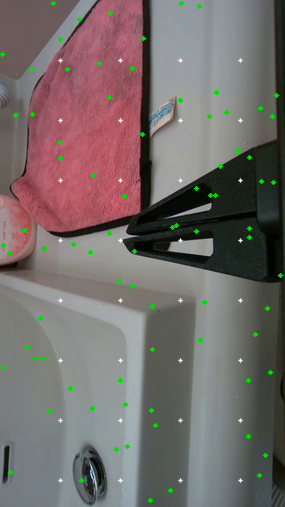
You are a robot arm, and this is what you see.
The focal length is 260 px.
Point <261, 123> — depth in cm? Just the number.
16.9
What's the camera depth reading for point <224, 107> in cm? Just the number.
17.5
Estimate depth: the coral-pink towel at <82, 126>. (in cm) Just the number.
31.5
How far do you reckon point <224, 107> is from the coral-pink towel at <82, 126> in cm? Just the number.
20.1
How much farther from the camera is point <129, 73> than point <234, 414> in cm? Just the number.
8.4
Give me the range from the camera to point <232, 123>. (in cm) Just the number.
17.1
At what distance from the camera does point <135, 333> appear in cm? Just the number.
16.5
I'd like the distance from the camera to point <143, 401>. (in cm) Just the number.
16.0
